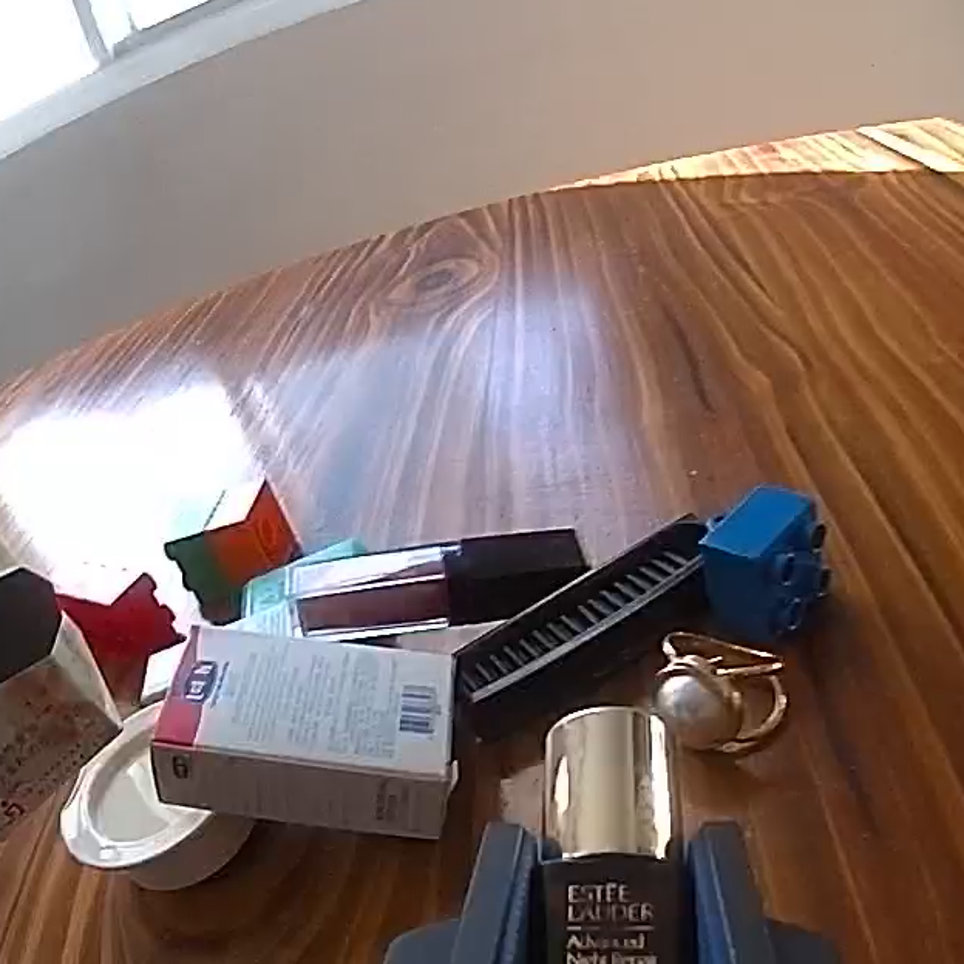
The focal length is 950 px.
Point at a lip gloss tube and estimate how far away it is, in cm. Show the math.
Position in the image: (441, 584)
Opposite edges: (293, 607), (588, 564)
Span in pixels = √((588 - 293)² + (607 - 564)²) = 298 px
Real span ≈ 8.9 cm
Distance = focal length × real span / span in pixels = 950 × 8.9 / 298 = 28.4 cm
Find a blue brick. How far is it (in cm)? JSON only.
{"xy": [768, 553], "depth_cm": 25.1}
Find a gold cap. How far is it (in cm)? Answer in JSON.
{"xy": [609, 784], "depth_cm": 12.1}
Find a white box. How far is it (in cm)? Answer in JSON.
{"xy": [317, 739], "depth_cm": 22.3}
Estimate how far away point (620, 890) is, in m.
0.11
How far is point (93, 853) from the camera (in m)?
0.23
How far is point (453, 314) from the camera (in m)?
0.55
